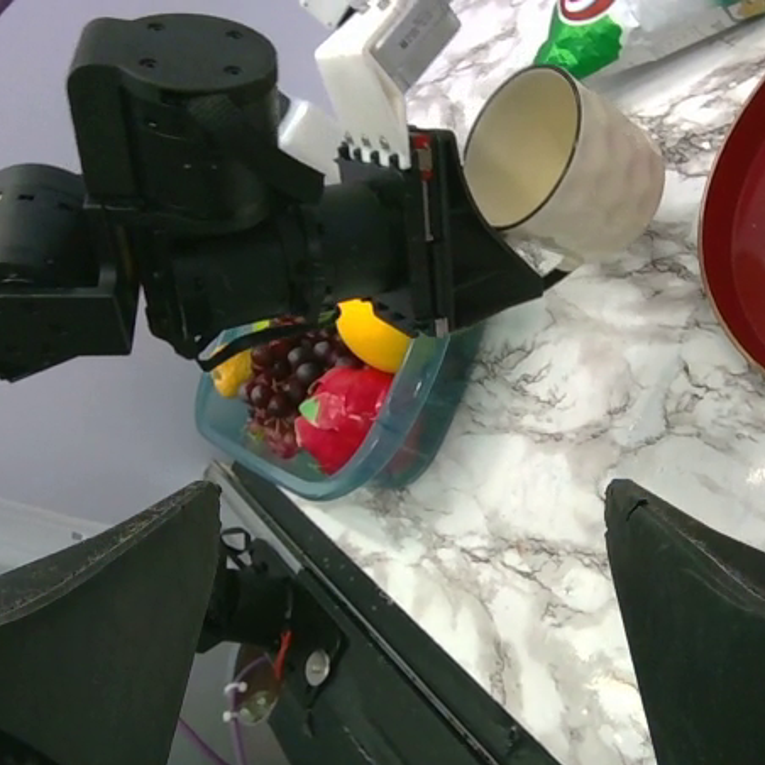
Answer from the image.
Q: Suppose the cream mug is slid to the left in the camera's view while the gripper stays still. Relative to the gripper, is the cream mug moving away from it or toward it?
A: toward it
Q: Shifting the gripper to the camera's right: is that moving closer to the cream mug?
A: yes
